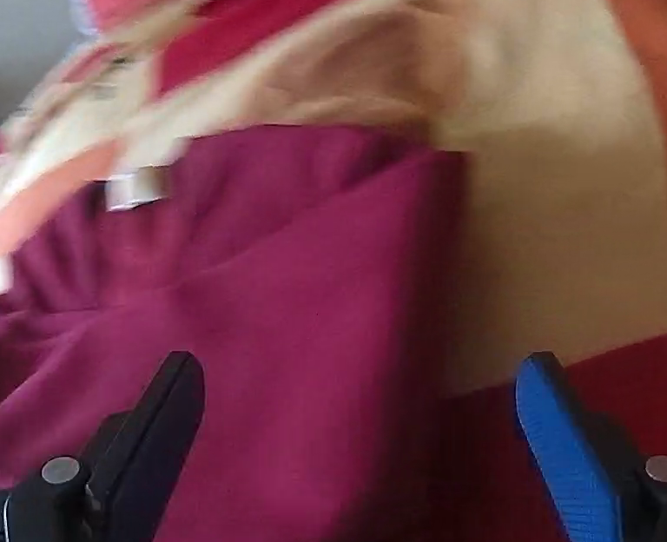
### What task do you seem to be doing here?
I seem to be handling a garment laid on a bed, perhaps to fold it or pick it up.

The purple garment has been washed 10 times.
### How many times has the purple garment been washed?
10 times

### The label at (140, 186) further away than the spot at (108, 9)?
No

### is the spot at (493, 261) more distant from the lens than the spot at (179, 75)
No

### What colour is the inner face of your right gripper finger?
It is blue.

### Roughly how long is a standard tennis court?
A standard tennis court is about 23.8 metres long.

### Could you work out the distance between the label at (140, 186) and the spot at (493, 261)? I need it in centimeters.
19.8

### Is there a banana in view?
No, there isn't.

